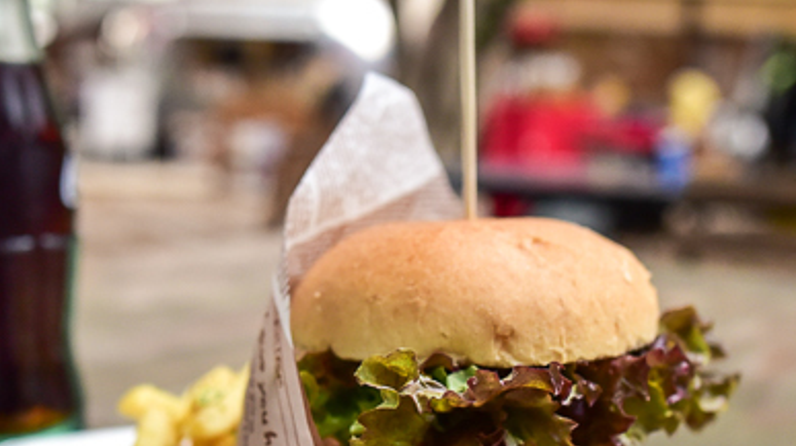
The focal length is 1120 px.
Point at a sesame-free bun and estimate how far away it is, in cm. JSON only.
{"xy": [478, 292], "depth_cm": 31.1}
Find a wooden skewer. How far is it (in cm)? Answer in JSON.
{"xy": [467, 68], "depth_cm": 34.5}
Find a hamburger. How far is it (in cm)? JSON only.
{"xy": [498, 412], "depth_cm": 30.4}
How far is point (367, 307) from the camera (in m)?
0.320
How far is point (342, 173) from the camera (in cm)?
37.6
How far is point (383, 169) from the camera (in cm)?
39.7
